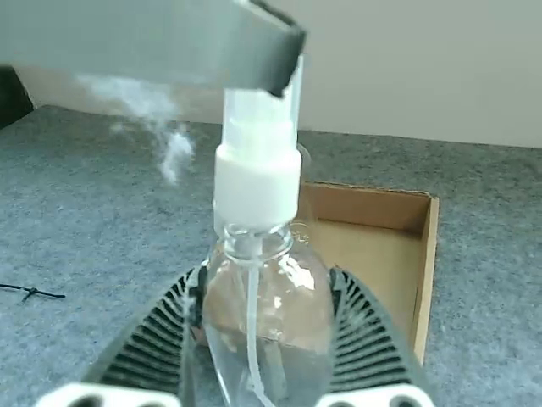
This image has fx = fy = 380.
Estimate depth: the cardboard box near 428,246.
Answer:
Roughly 26 centimetres.
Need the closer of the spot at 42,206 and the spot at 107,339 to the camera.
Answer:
The spot at 107,339, by the look of it.
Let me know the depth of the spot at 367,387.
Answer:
It's 8 centimetres away.
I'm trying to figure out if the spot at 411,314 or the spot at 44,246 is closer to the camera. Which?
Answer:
It looks like the spot at 411,314 is nearer.
